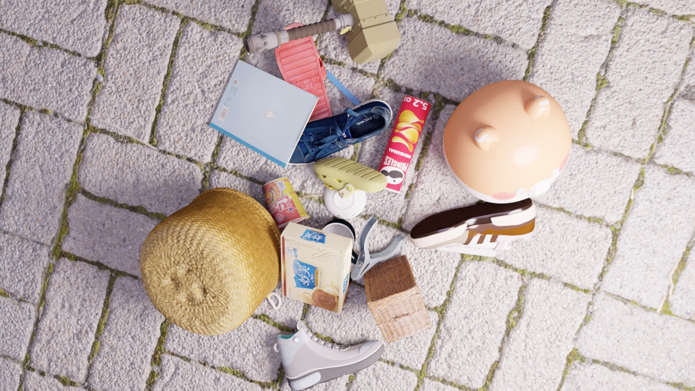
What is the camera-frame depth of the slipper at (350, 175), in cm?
117.1
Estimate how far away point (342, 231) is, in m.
1.15
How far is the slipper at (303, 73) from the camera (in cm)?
118.5
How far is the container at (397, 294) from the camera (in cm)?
114.9
